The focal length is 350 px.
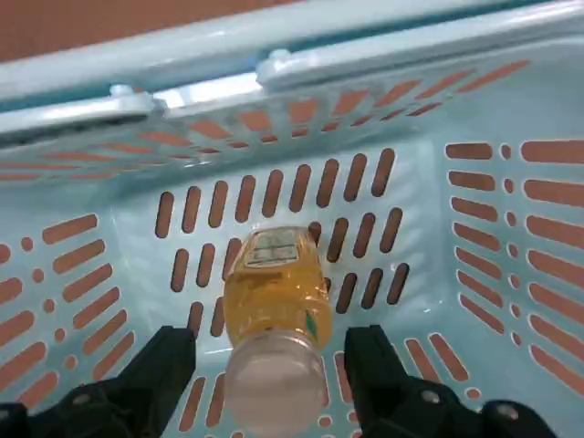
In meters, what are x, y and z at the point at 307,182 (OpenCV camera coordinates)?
(0.010, -0.031, 0.275)

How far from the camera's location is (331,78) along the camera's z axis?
10.2cm

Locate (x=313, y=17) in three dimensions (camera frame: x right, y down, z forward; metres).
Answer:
(0.005, -0.052, 0.089)

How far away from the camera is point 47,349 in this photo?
199 mm

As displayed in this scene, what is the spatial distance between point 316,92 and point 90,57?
0.063 metres

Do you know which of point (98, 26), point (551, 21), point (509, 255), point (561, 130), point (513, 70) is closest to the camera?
point (551, 21)

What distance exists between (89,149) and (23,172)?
4.2 cm

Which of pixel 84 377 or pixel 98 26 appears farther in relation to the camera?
pixel 98 26

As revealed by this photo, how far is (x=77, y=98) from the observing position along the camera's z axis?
0.096 meters

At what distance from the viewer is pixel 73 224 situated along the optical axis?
0.768ft

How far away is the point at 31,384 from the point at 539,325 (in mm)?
277

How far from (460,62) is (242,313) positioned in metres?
0.140

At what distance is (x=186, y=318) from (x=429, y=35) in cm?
27.5

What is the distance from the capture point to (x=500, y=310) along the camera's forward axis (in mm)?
224

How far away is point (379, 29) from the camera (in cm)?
9.1

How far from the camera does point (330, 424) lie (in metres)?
0.222

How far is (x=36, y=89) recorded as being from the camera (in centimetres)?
9.2

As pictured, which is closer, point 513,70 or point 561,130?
point 513,70

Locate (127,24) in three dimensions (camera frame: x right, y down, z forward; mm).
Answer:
(-120, -142, 250)

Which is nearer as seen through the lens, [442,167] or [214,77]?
[214,77]

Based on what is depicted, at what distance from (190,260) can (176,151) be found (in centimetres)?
12.0

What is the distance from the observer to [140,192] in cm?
27.4

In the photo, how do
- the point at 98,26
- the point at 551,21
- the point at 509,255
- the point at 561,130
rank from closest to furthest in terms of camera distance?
1. the point at 551,21
2. the point at 561,130
3. the point at 509,255
4. the point at 98,26
